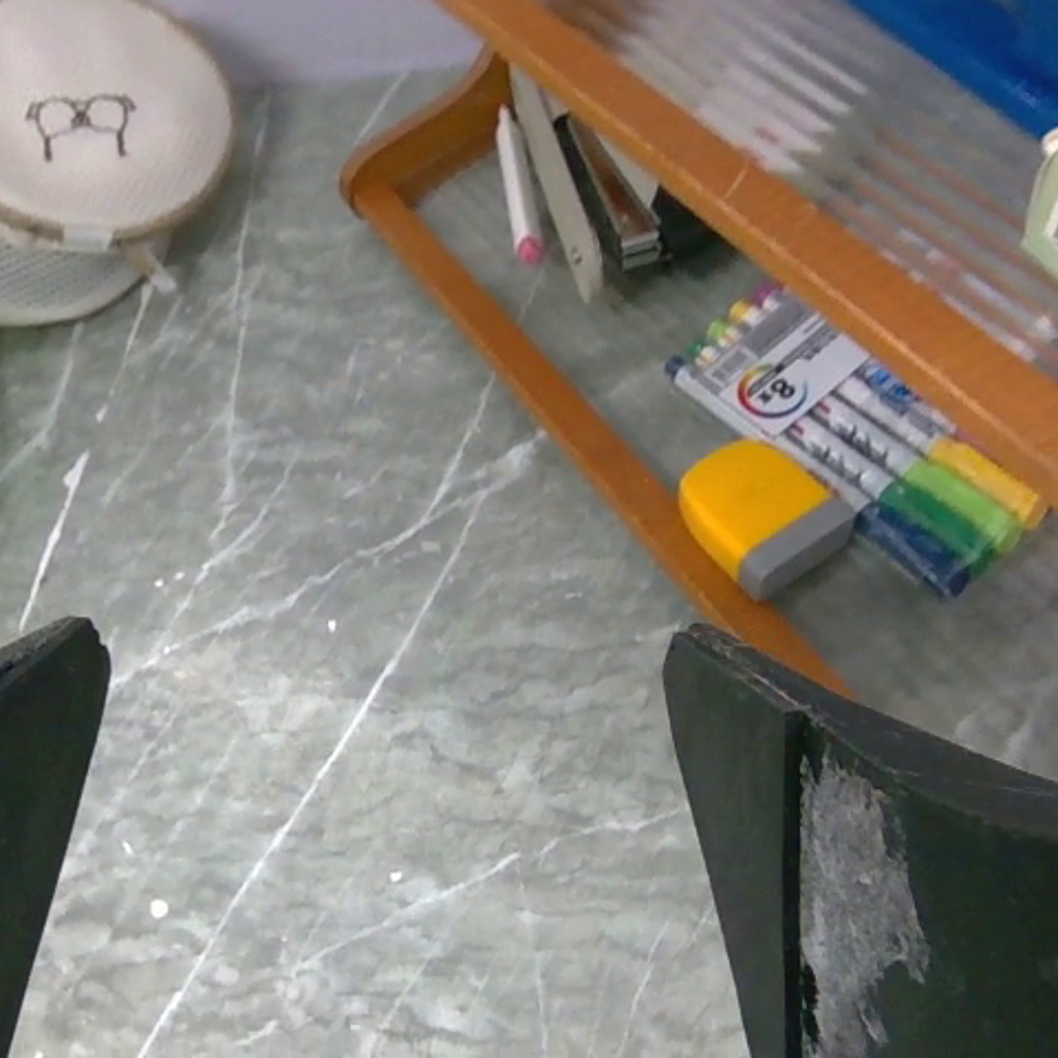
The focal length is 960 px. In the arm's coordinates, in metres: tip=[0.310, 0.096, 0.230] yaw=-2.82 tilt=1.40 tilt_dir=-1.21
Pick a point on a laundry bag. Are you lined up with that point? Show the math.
Laundry bag: pixel (56, 164)
Where the gripper would land if it went straight down: (580, 884)
Error right in the image ≈ -0.233 m
Error up in the image ≈ 0.356 m
Image right, in the arm's axes = (cos(yaw), sin(yaw)) = (cos(-2.82), sin(-2.82)) = (-0.949, -0.316)
Image up, in the arm's axes = (-sin(yaw), cos(yaw)) = (0.316, -0.949)
Move = error right × image right + error up × image up = -0.233 × (-0.949, -0.316) + 0.356 × (0.316, -0.949) = (0.334, -0.264) m
Target = tip + move = (0.310, 0.096) + (0.334, -0.264) = (0.644, -0.168) m
Distance to move = √(0.334² + (-0.264)²) = 0.426 m
Lined up (within 0.02 m)? 0.426 ≥ 0.02, so no
